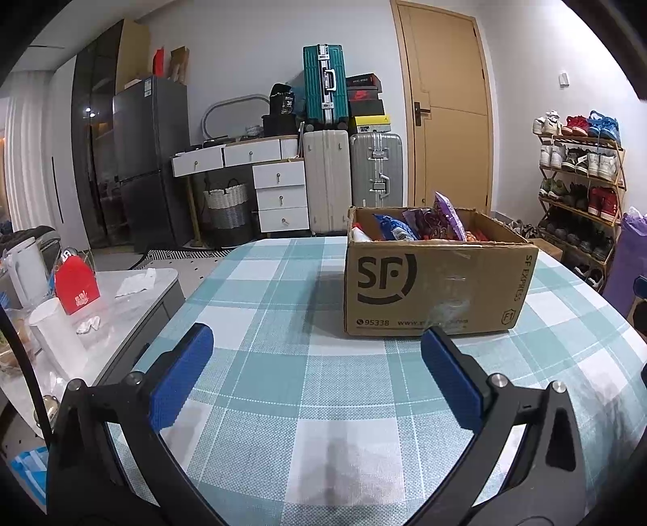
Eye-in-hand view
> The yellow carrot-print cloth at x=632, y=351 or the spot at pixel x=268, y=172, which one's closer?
not in frame
